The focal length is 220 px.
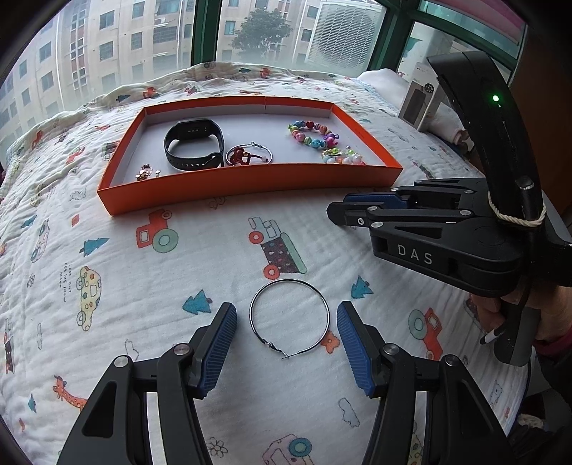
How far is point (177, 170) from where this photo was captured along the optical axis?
190mm

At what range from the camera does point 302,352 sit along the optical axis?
11.7 cm

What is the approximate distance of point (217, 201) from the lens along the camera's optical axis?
0.18 metres

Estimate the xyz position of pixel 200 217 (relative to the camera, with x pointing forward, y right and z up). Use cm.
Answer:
(16.3, -6.8, 2.5)

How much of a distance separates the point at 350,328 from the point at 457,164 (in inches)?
19.87

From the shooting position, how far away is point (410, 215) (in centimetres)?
10.7

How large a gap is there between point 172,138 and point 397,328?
0.29 metres

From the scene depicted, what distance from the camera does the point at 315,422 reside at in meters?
0.09

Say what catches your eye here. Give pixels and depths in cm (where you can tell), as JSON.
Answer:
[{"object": "silver hoop earring", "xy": [289, 317]}, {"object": "bed quilt", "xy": [107, 286], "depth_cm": 11.6}]

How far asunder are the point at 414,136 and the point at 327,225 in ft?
1.31

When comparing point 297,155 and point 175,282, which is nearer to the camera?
point 175,282

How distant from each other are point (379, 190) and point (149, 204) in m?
0.23

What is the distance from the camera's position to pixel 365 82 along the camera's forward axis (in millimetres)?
516

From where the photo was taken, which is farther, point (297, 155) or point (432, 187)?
point (297, 155)

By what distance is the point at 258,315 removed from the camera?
0.13m

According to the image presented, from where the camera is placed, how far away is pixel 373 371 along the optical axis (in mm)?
67

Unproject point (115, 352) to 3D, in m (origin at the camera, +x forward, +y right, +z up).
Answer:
(0.094, -0.107, -0.065)

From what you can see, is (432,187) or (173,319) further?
(432,187)
